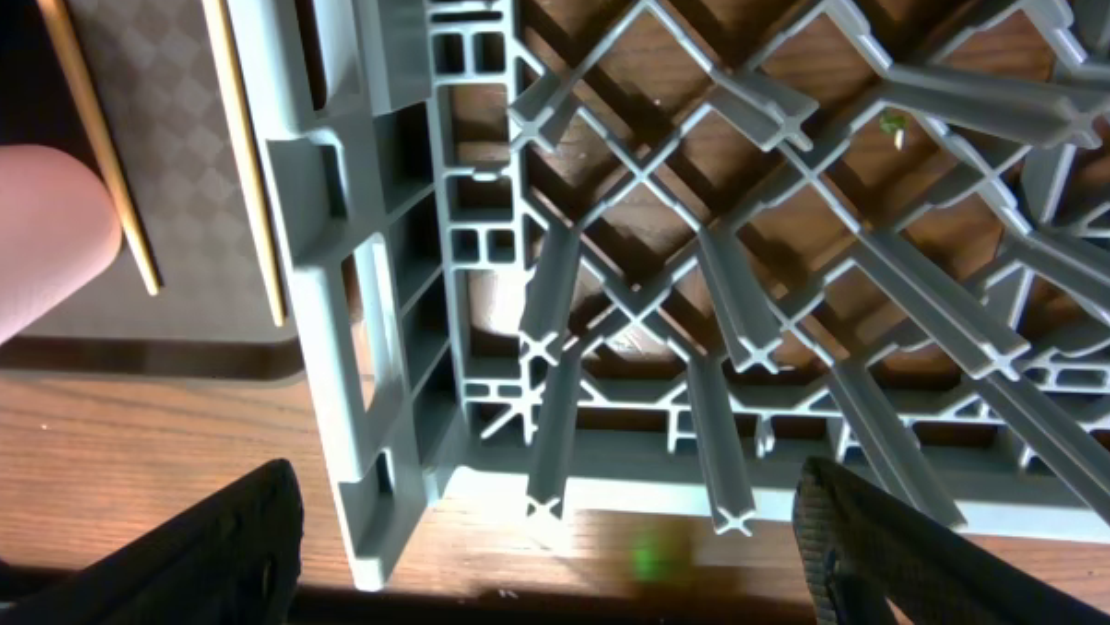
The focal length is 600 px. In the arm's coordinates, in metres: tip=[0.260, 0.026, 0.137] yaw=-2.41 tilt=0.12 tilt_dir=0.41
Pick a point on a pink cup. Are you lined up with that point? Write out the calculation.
Pink cup: pixel (34, 220)
Where the gripper would land: (563, 333)
Error right in the image ≈ -0.189 m
Error up in the image ≈ 0.011 m
Image right, in the arm's axes = (cos(yaw), sin(yaw)) = (cos(-2.41), sin(-2.41)) = (-0.744, -0.668)
Image up, in the arm's axes = (-sin(yaw), cos(yaw)) = (0.668, -0.744)
Move = error right * image right + error up * image up = -0.189 * (-0.744, -0.668) + 0.011 * (0.668, -0.744) = (0.148, 0.118) m
Goal = tip + move = (0.260, 0.026) + (0.148, 0.118) = (0.408, 0.144) m
Length of the move = sqrt(0.148^2 + 0.118^2) = 0.189 m
Lined up (within 0.02 m)? 0.189 >= 0.02, so no
